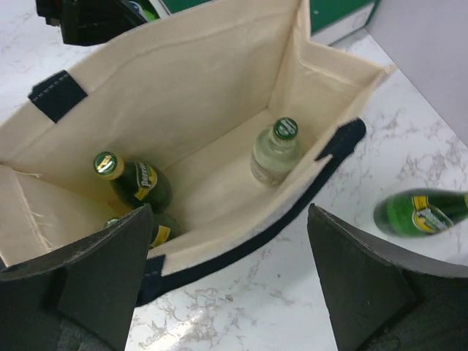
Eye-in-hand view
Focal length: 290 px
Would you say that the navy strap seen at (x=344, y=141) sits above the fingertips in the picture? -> Yes.
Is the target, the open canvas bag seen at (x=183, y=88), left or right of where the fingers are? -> Left.
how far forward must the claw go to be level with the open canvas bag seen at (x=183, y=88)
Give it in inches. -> 8.2 inches.
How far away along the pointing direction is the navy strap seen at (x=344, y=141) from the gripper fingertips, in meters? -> 0.079 meters.
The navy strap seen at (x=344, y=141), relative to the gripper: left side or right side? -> Right.
